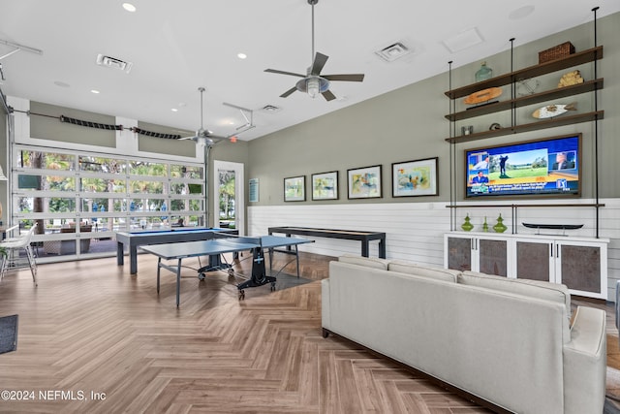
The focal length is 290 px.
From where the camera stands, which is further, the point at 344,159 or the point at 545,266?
the point at 344,159

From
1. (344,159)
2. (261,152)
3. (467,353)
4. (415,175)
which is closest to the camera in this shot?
(467,353)

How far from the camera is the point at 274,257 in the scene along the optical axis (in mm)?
6484

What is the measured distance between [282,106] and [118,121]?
4.11m

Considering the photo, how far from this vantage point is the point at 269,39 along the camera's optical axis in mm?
3949

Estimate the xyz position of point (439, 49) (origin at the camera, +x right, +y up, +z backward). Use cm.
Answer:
(189, 230, -426)

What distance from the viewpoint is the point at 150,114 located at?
7.00m

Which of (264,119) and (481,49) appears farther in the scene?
(264,119)

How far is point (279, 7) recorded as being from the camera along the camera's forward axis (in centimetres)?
334

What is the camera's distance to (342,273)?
2.41 meters

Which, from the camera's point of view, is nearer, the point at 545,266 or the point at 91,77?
the point at 545,266

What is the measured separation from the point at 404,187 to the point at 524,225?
2.01 meters

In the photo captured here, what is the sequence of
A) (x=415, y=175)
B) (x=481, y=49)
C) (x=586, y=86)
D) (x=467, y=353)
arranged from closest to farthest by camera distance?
1. (x=467, y=353)
2. (x=586, y=86)
3. (x=481, y=49)
4. (x=415, y=175)

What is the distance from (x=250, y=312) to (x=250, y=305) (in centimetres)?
22

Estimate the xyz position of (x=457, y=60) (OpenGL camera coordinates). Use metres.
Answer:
(2.33, 2.30, -4.59)

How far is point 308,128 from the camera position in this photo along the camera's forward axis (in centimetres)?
750

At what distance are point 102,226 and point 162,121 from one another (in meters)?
2.96

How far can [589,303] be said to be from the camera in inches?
132

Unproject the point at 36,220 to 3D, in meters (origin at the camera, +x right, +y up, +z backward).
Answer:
(-5.80, -0.29, -6.16)

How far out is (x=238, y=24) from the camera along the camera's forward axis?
3.64 meters

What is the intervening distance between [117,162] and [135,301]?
4.85m

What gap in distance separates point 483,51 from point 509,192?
2122 millimetres

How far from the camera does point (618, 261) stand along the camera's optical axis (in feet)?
11.3
